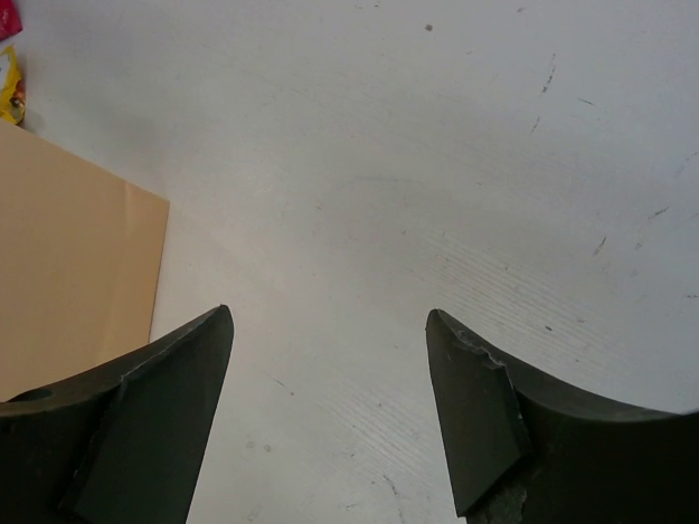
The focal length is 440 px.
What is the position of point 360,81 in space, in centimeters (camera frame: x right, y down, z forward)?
(1.0, -15.9, 38.6)

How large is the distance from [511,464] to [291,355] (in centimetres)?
29.8

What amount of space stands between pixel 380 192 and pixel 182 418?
0.282 m

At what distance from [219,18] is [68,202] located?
0.252 metres

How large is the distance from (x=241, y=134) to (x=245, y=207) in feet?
0.237

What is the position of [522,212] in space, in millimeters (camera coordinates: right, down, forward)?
(130, -37, 328)

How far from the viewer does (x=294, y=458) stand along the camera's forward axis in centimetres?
34.2

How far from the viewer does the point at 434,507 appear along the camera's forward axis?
12.12 inches

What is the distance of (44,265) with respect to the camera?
29.7 cm

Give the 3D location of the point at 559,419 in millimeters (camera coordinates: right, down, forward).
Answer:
(28, 21, 58)

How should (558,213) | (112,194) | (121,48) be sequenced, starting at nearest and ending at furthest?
(558,213) → (112,194) → (121,48)

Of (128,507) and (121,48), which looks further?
(121,48)

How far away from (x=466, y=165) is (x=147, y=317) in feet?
1.007

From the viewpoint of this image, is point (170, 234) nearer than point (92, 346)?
No

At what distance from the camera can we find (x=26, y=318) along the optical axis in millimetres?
284

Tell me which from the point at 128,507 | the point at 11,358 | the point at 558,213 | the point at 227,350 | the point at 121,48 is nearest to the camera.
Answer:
the point at 128,507

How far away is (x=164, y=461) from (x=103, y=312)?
29.5 centimetres

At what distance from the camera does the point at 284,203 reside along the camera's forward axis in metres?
0.386

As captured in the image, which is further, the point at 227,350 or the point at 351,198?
the point at 351,198

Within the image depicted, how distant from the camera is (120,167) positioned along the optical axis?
1.466ft

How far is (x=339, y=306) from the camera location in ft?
1.163

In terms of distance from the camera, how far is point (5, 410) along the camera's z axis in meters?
0.061

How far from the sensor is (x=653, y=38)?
0.324 m
